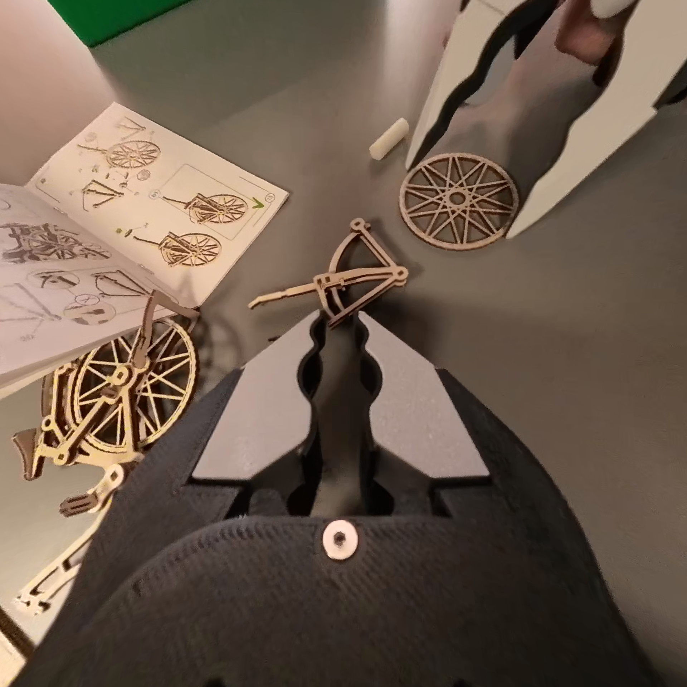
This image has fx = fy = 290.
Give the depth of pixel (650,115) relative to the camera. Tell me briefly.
Somewhere near 11.3 centimeters.
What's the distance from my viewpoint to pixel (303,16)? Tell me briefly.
Depth: 22.2 centimeters.
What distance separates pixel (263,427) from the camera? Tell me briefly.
Close to 7.5 centimeters.
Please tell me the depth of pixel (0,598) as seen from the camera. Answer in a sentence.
The camera is 13.0 centimeters from pixel (0,598).
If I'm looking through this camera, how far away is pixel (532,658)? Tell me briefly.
Approximately 3.8 centimeters.
